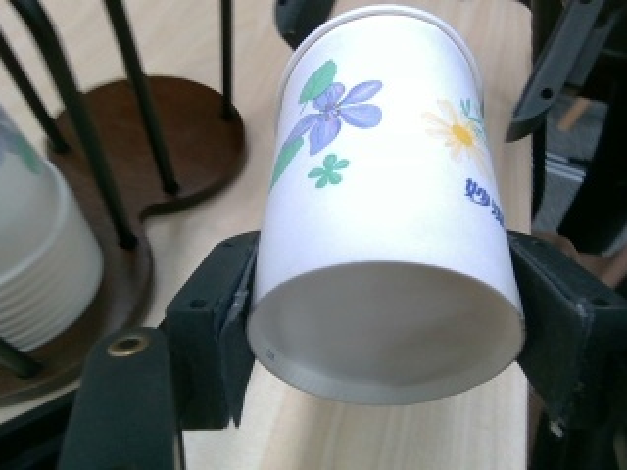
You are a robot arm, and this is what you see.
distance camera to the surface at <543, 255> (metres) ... 0.078
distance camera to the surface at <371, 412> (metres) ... 0.182
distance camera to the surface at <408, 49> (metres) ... 0.089
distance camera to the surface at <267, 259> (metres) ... 0.074
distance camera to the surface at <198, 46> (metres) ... 0.323
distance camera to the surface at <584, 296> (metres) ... 0.063
